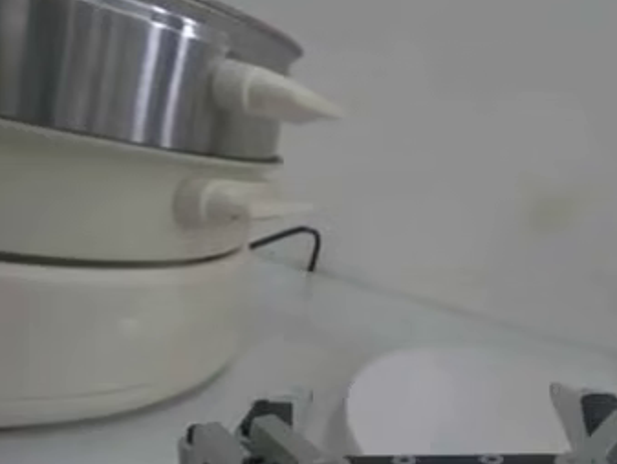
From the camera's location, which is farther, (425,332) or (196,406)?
(425,332)

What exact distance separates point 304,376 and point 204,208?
0.186 metres

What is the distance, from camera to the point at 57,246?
28.6 cm

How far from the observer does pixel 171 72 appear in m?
0.291

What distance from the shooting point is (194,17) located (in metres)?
0.296

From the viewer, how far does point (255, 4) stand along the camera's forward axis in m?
0.739

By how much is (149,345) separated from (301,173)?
0.428 metres

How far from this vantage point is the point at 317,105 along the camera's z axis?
1.102ft

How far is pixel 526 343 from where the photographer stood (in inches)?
24.42

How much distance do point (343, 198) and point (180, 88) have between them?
43.4 centimetres

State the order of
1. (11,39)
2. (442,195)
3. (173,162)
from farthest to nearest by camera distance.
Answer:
(442,195)
(173,162)
(11,39)

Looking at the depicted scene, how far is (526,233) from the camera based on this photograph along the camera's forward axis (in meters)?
0.661

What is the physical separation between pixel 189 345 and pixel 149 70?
0.488 ft

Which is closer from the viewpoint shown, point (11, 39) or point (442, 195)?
point (11, 39)

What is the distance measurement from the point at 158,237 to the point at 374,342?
11.15 inches

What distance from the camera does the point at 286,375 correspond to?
17.33 inches

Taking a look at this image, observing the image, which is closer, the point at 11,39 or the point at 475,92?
the point at 11,39

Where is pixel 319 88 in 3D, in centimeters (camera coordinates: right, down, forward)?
(1.6, -16.7, 72.5)

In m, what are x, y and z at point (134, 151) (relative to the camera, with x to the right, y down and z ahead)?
(-0.075, -0.035, 0.283)

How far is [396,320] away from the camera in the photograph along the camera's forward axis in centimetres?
61.4

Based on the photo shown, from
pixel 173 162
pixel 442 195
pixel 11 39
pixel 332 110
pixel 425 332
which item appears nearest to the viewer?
pixel 11 39

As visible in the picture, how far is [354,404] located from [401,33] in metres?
0.468

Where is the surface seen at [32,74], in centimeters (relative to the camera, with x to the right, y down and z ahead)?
(-11.0, -6.3, 26.6)
